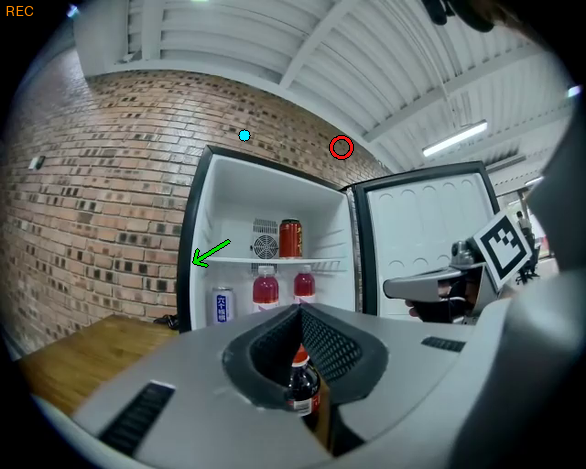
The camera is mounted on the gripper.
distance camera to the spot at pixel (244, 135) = 0.72 m
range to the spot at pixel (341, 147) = 1.26 m
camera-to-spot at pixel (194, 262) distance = 0.19 m
